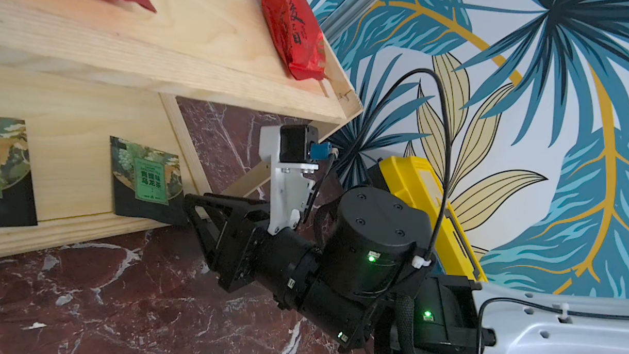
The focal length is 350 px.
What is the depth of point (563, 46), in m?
0.597
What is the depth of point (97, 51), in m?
0.136
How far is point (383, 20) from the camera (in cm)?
77.1
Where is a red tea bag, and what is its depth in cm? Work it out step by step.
Pixel: (297, 36)
Opposite edges: (266, 22), (308, 3)
Span in pixels = √((308 − 266)² + (22 − 3)²) = 46 px
Real span ≈ 3.7 cm
Distance = focal length × real span ÷ span in pixels = 350 × 3.7 ÷ 46 = 28.2 cm
